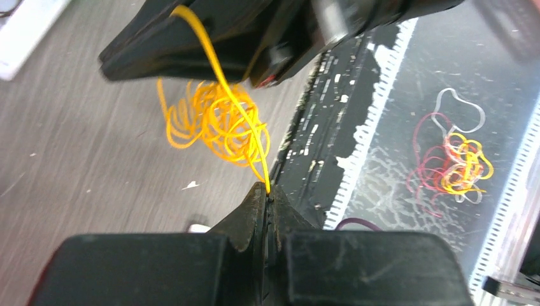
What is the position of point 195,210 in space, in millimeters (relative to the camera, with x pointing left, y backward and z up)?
(104, -388, -79)

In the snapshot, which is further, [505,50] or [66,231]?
[505,50]

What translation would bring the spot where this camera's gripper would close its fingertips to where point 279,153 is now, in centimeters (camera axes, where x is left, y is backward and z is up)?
(-1.7, -26.5, 2.0)

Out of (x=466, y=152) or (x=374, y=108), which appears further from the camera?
(x=466, y=152)

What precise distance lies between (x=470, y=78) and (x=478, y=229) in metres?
0.30

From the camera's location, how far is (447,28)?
0.48 metres

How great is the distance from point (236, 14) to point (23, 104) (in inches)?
13.76

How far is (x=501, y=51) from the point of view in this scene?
516 mm

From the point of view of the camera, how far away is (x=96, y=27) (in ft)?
1.09

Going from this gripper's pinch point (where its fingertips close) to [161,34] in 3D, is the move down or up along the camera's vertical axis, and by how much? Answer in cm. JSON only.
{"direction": "up", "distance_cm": 7.3}

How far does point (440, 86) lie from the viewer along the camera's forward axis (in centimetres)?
48.3

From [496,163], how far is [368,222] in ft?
1.00

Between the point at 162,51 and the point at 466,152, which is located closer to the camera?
the point at 162,51

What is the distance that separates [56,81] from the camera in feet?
1.07

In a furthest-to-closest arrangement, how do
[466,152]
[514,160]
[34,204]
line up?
[514,160] → [466,152] → [34,204]

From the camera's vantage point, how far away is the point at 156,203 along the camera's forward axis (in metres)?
0.37

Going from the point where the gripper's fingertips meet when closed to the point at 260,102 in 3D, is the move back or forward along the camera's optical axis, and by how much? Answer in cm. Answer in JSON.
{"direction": "forward", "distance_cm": 24.9}

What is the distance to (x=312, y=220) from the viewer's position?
1.431 feet

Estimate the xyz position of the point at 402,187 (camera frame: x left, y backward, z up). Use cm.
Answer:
(-23.3, -48.0, -5.7)

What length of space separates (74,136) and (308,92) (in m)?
0.32

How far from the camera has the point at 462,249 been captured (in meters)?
0.54

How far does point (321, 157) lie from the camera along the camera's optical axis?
43.3 centimetres

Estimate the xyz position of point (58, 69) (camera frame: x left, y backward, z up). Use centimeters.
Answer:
(25.2, -32.5, 10.2)

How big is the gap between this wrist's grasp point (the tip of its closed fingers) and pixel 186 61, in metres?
0.08

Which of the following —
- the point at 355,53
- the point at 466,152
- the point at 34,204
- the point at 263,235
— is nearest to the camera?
the point at 263,235

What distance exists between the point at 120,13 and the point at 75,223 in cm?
27.0
